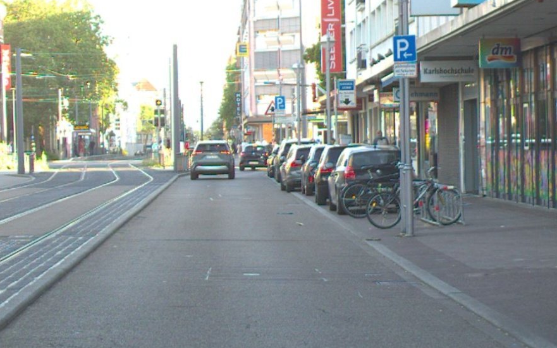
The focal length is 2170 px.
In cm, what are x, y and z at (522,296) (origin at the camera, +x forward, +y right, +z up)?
(2093, 236, -117)

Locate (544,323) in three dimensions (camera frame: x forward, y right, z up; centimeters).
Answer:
(1768, 217, -121)

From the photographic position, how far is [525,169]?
4790 cm

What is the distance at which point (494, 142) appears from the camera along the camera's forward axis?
184 ft

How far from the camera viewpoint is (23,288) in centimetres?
2090

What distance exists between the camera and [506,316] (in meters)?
18.7

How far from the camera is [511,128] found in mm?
50300

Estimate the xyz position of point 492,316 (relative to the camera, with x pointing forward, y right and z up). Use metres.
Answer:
(19.23, 1.90, -1.25)

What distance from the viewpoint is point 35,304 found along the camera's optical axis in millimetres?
19130

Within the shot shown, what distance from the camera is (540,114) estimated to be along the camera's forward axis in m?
45.5

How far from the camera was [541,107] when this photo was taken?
4555cm

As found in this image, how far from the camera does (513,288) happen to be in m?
22.2
